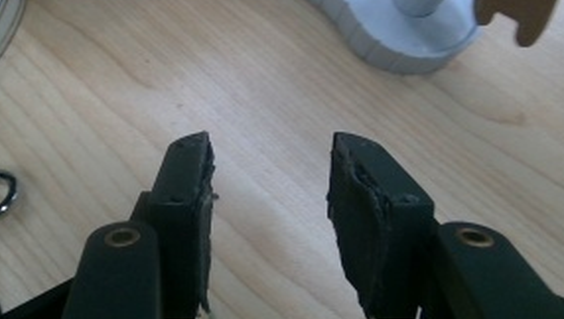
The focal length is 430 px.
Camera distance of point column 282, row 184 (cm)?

16.5 cm

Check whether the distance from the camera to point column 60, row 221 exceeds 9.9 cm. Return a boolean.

true

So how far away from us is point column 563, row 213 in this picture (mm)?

180 mm

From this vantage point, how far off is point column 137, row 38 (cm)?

16.8 cm

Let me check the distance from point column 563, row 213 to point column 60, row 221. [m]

0.193 m

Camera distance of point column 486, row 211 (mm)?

175 mm

